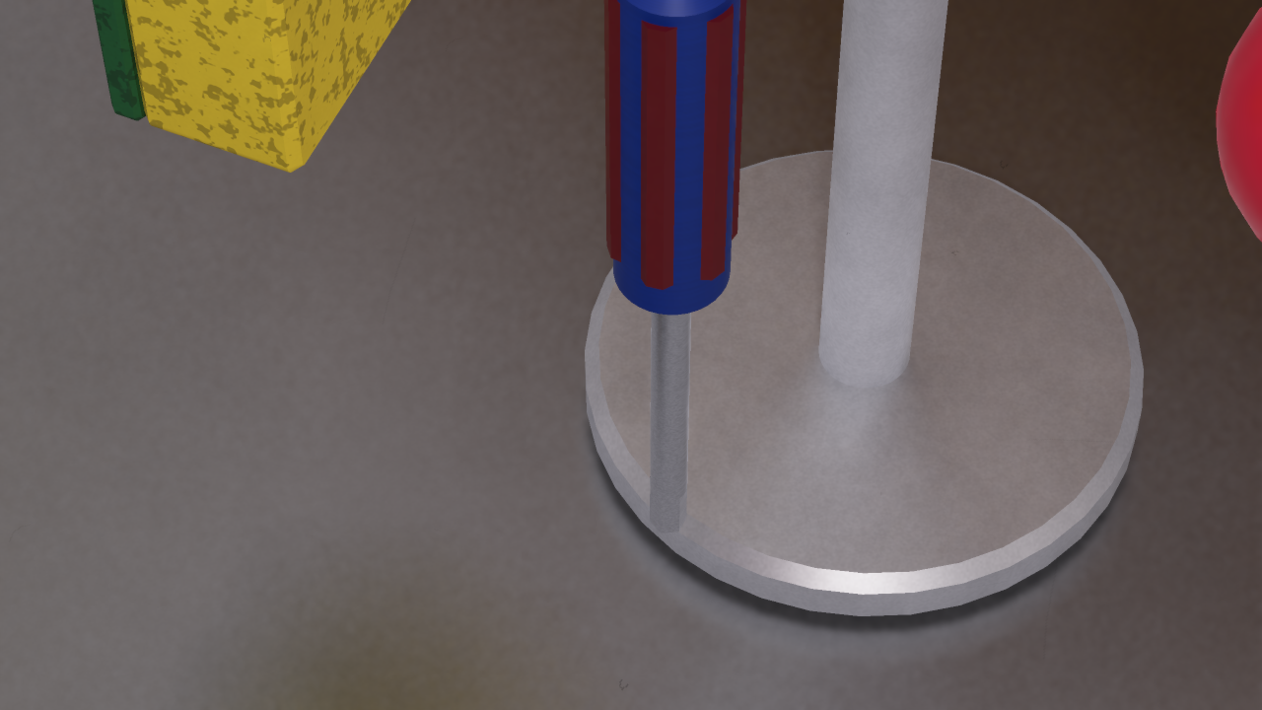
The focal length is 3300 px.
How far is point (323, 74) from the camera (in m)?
0.574
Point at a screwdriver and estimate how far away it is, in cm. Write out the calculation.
Location: (672, 193)
Opposite edges: (613, 266), (730, 266)
Size in pixels = 730 − 613 = 117 px
Physical size ≈ 1.7 cm
Distance = focal length × physical size ÷ size in pixels = 3300 × 1.7 ÷ 117 = 47.9 cm
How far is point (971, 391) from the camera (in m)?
0.681
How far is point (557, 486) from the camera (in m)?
0.684
